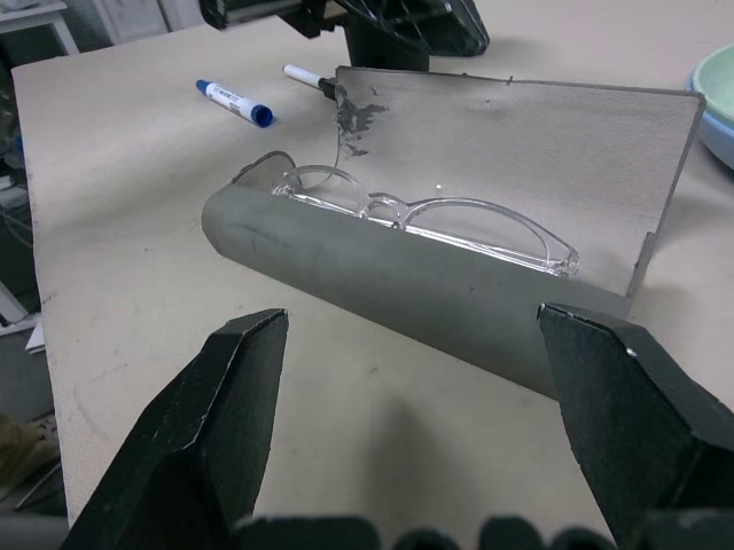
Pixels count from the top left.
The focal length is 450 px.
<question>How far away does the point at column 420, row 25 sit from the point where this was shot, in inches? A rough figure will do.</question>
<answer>7 inches</answer>
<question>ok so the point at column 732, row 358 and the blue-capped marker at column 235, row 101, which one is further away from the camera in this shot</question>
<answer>the blue-capped marker at column 235, row 101</answer>
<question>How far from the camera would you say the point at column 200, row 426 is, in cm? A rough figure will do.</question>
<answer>6 centimeters</answer>
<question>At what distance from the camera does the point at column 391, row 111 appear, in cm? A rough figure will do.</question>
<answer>20 centimeters</answer>
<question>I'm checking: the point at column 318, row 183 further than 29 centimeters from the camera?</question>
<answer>nope</answer>
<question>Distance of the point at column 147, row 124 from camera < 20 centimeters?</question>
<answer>nope</answer>
